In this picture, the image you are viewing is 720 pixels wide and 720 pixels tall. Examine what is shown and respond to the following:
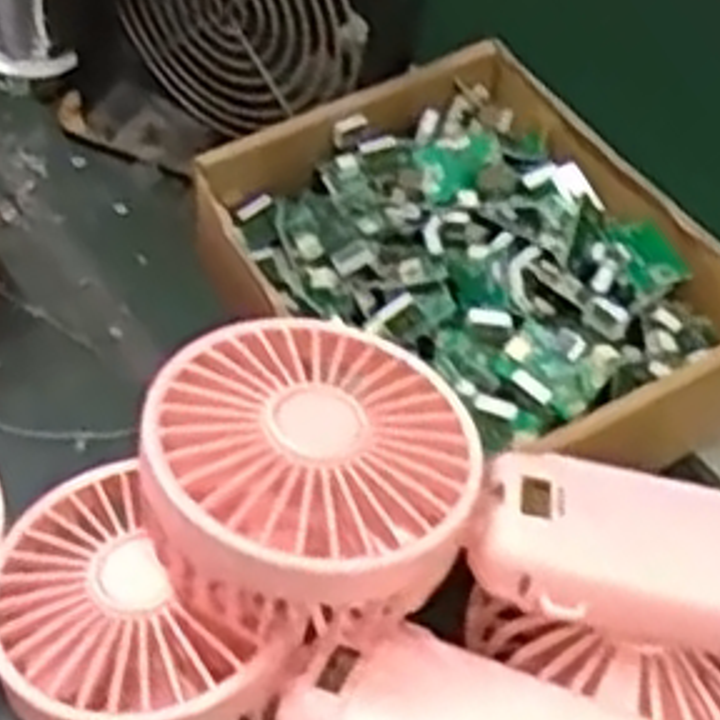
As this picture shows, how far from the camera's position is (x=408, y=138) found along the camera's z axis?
1.664 feet

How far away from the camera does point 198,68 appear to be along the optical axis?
0.555m

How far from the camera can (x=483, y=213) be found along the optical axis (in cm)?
48.9

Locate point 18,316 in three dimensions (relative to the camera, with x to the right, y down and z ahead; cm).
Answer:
(-12.2, -1.5, 50.0)

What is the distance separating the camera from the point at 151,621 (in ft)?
1.259

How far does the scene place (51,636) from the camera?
15.10 inches

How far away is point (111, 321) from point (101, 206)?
6.3 cm

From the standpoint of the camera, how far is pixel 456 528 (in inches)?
14.33

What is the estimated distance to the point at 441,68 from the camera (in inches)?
20.74

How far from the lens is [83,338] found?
500 millimetres

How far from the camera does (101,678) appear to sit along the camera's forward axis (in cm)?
37.7

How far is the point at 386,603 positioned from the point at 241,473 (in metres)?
0.052

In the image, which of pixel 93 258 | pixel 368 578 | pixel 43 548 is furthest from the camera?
pixel 93 258

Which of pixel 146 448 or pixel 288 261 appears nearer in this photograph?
pixel 146 448

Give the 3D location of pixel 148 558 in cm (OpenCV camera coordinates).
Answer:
(-5.9, 5.6, 40.0)

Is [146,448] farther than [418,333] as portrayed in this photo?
No

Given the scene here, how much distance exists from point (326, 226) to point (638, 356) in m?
0.112

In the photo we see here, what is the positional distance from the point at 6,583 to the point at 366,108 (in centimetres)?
21.6

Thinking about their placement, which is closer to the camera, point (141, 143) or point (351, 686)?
point (351, 686)

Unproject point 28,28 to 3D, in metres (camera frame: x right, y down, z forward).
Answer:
(-0.139, -0.139, 0.579)

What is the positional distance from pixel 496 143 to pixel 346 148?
0.054m

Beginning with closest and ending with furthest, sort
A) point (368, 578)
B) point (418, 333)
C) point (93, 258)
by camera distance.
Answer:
1. point (368, 578)
2. point (418, 333)
3. point (93, 258)
